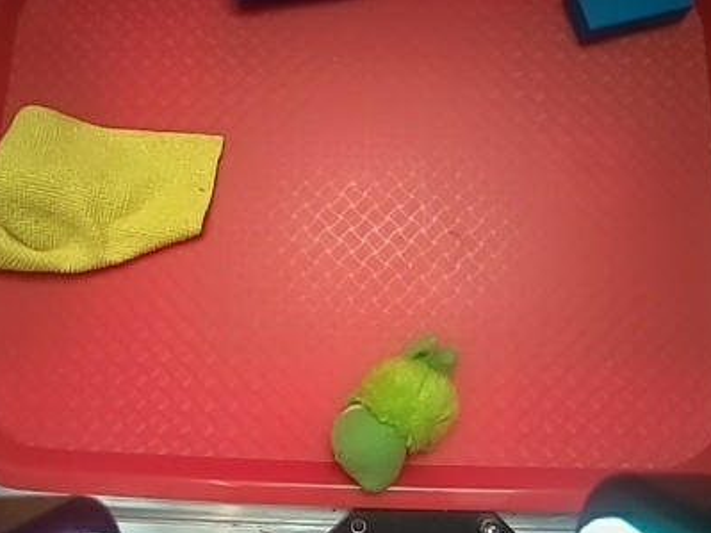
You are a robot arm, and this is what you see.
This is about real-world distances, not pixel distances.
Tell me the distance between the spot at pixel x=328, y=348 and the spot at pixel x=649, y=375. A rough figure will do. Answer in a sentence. The Euclidean distance from the spot at pixel x=328, y=348 to the spot at pixel x=649, y=375 measures 18cm.
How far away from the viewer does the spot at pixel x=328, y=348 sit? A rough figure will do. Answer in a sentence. The spot at pixel x=328, y=348 has a depth from the camera of 32cm.
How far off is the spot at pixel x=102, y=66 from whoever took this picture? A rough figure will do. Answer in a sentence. From where the picture was taken, the spot at pixel x=102, y=66 is about 35cm away.
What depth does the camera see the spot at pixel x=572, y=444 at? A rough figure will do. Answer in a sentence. The image puts the spot at pixel x=572, y=444 at a depth of 32cm.
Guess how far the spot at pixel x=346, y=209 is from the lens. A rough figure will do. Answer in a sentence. The distance from the camera to the spot at pixel x=346, y=209 is 34cm.
